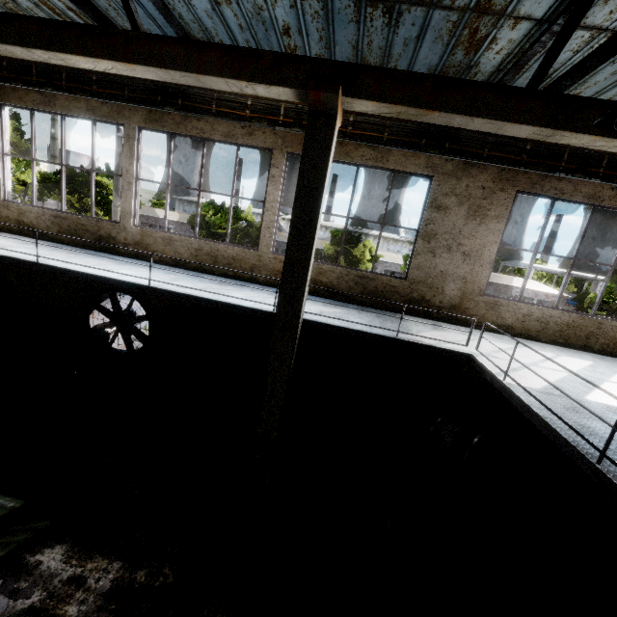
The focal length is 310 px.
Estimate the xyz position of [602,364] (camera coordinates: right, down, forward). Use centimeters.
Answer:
(666, 128, 700)

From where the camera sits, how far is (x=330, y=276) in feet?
27.6

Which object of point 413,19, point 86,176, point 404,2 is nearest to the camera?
point 404,2

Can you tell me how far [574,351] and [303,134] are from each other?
28.9 ft

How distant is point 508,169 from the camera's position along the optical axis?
738 cm

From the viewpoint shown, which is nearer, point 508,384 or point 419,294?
point 508,384

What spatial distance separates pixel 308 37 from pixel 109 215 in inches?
990

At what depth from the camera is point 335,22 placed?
574 centimetres

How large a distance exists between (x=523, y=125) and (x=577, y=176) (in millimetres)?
4033

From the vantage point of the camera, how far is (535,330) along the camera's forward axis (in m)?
8.07

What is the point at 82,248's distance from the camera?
9102 mm

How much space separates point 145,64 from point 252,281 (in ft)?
16.5

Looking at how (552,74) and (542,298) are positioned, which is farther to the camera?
(542,298)

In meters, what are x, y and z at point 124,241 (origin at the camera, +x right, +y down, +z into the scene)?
(-5.30, -1.93, 8.90)

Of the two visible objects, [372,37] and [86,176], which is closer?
[372,37]

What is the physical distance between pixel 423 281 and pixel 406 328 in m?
1.86

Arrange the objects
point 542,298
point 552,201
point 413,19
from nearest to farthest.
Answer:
point 413,19 < point 552,201 < point 542,298

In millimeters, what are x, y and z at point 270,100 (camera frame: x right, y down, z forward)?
(-938, -5119, 7602)

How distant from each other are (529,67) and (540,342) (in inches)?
245

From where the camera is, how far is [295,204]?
16.9ft

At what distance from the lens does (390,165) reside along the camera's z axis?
766 centimetres

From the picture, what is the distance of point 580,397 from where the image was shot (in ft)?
15.4

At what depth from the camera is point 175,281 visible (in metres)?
7.28
